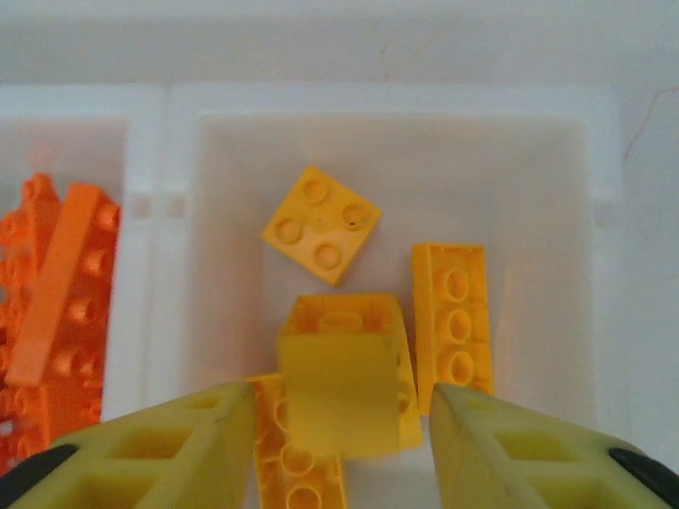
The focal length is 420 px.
Please say distance from gripper finger tip until the yellow brick at (344, 371). Use centimetres.
-> 3.1 cm
